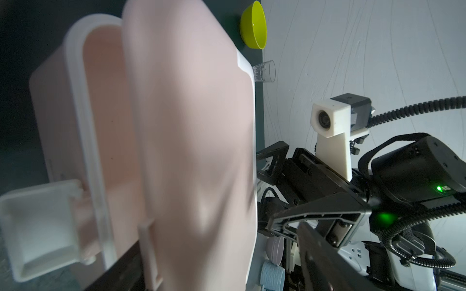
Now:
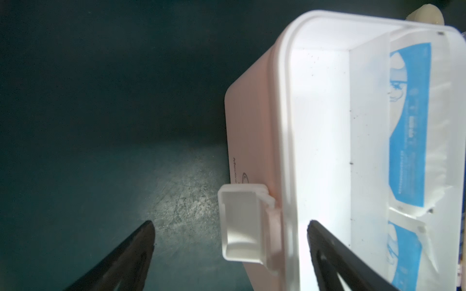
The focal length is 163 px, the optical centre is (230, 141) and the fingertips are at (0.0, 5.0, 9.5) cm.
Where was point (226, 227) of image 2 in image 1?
[19, 242]
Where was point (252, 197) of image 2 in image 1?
[58, 196]
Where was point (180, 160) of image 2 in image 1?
out of view
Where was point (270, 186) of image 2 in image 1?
[83, 179]
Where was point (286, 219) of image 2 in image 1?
[94, 205]
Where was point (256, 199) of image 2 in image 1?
[64, 196]
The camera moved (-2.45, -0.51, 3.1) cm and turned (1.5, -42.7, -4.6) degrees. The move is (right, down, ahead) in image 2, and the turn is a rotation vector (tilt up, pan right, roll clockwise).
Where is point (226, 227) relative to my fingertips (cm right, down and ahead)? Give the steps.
In image 1: (19, 242)
Lens distortion: small
Corrected for the turn = (19, 242) rotated by (-1.5, 42.7, 4.6) degrees = (197, 200)
Shift in x = 197 - 226 = -29 px
Pixels from centre = 197 - 230 = -33 px
Depth = (focal length × move right - pixels from centre × move ahead) / shift = (163 × (-2.45) - (-33) × 3.1) / (-29) = (-399.35 - (-102.3)) / (-29) = -297.05 / (-29) = 10.2 cm
Right of the camera ≈ -0.2 cm
Down from the camera ≈ 5.0 cm
Offset = (right, down, depth) - fingertips = (-0.2, 5.0, 10.2) - (0.0, 5.0, 9.5) = (-0.2, 0.0, 0.7) cm
Between the fingers? maybe
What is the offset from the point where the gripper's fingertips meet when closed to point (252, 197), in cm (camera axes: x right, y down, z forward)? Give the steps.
In image 1: (58, 196)
Lens distortion: small
Corrected for the turn = (58, 196) rotated by (-1.5, 42.7, 4.6) degrees = (216, 177)
Shift in x = 216 - 252 = -36 px
Pixels from centre = 216 - 230 = -14 px
Depth = (focal length × move right - pixels from centre × move ahead) / shift = (163 × (-2.45) - (-14) × 3.1) / (-36) = (-399.35 - (-43.4)) / (-36) = -355.95 / (-36) = 9.9 cm
Right of the camera ≈ 1.3 cm
Down from the camera ≈ 3.2 cm
Offset = (right, down, depth) - fingertips = (1.3, 3.2, 9.9) - (0.0, 5.0, 9.5) = (1.3, -1.8, 0.4) cm
Between the fingers? maybe
